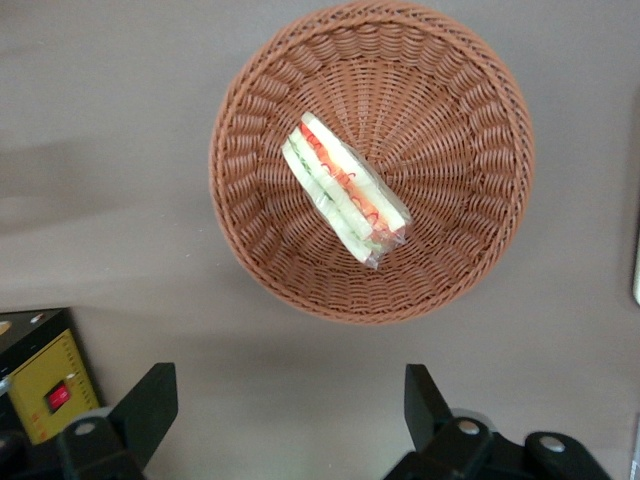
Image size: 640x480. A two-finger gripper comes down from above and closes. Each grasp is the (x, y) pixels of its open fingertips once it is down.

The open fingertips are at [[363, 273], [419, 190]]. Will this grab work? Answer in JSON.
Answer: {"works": true}

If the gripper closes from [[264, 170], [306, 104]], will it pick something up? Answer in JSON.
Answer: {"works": false, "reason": "slips"}

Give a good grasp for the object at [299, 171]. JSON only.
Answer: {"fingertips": [[317, 241], [397, 166]]}

